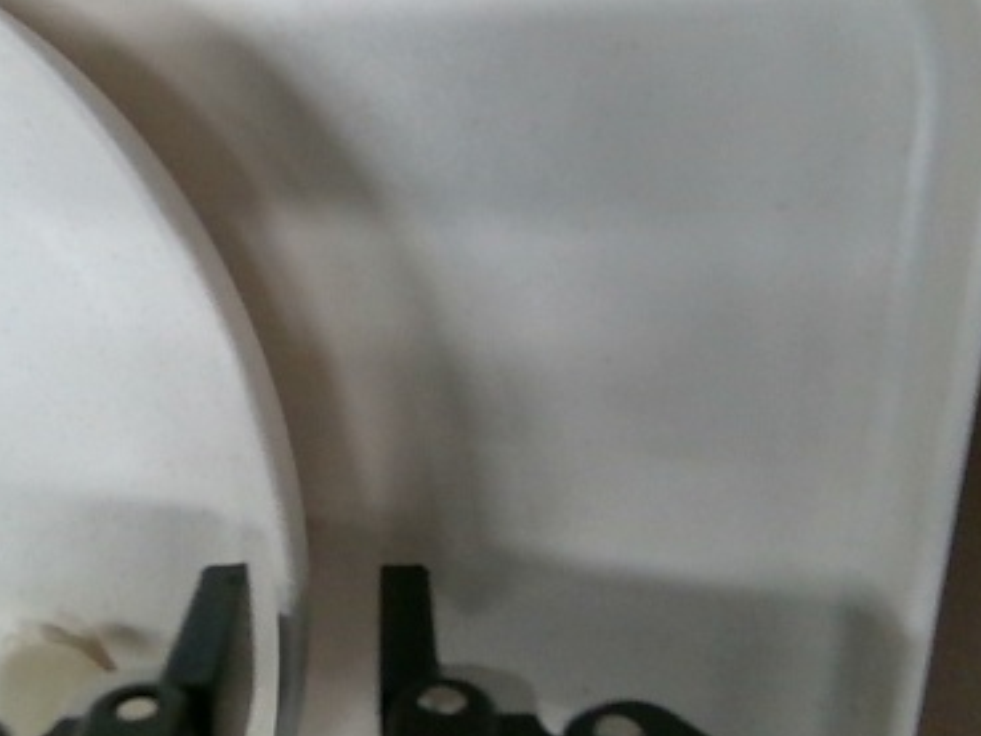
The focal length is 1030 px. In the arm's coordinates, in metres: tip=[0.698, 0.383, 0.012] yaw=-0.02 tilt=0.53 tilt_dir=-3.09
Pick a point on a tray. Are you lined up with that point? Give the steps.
Tray: pixel (588, 139)
Going straight down, the gripper lands at: (346, 594)
Gap right in the picture ≈ 0.041 m
Gap up in the picture ≈ 0.077 m
Picture right, in the arm's axes = (cos(yaw), sin(yaw)) = (cos(-0.02), sin(-0.02)) = (1.000, -0.020)
Picture up, in the arm's axes = (-sin(yaw), cos(yaw)) = (0.020, 1.000)
Move = gap right × picture right + gap up × picture up = 0.041 × (1.000, -0.020) + 0.077 × (0.020, 1.000) = (0.043, 0.076) m
Target = tip + move = (0.698, 0.383) + (0.043, 0.076) = (0.741, 0.459) m
Distance to move = √(0.043² + 0.076²) = 0.087 m
Lined up (within 0.02 m)? 0.087 ≥ 0.02, so no
